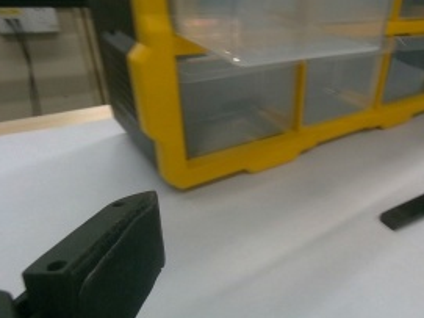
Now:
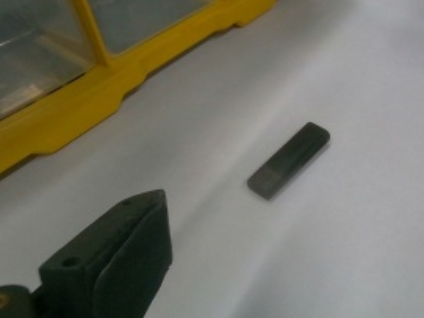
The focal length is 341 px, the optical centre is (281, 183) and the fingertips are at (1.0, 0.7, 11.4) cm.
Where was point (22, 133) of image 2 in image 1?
[242, 156]
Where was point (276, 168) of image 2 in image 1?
[403, 210]
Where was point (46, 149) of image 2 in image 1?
[251, 169]
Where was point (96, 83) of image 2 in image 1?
[287, 139]
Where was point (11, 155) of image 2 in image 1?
[233, 167]
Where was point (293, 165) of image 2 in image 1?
[416, 212]
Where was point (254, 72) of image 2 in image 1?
[389, 157]
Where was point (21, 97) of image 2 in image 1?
[244, 138]
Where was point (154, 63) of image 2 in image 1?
[323, 136]
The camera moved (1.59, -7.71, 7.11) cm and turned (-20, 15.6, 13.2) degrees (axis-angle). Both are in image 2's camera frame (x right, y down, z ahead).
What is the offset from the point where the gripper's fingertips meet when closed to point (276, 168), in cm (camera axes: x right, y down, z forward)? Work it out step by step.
In image 1: (403, 210)
Lens distortion: small
Corrected for the turn = (403, 210) rotated by (20, -15.6, -13.2) degrees = (297, 73)
Shift in y = 73 - 168 = -95 px
Pixels from centre = 73 - 183 = -110 px
Depth = (focal length × move down - pixels from centre × move ahead) / shift = (341 × (-7.71) - (-110) × 7.11) / (-95) = (-2629.11 - (-782.1)) / (-95) = -1847.01 / (-95) = 19.4 cm
Right of the camera = (x - centre x) × depth / focal length = (276 - 281) × 19.4 / 341 = -0.3 cm
Down from the camera = (y - centre y) × depth / focal length = (168 - 183) × 19.4 / 341 = -0.9 cm
Offset = (right, down, depth) - fingertips = (-0.3, -0.9, 19.4) - (1.0, 0.7, 11.4) = (-1.3, -1.6, 8.0) cm
Between the fingers? no
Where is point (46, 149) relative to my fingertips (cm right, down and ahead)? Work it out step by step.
In image 1: (251, 169)
Lens distortion: small
Corrected for the turn = (251, 169) rotated by (20, -15.6, -13.2) degrees = (128, 58)
Shift in y = 58 - 149 = -91 px
Pixels from centre = 58 - 183 = -125 px
Depth = (focal length × move down - pixels from centre × move ahead) / shift = (341 × (-7.71) - (-125) × 7.11) / (-91) = (-2629.11 - (-888.75)) / (-91) = -1740.36 / (-91) = 19.1 cm
Right of the camera ≈ -13.4 cm
Down from the camera ≈ -1.9 cm
Offset = (right, down, depth) - fingertips = (-13.4, -1.9, 19.1) - (1.0, 0.7, 11.4) = (-14.4, -2.6, 7.7) cm
Between the fingers? no
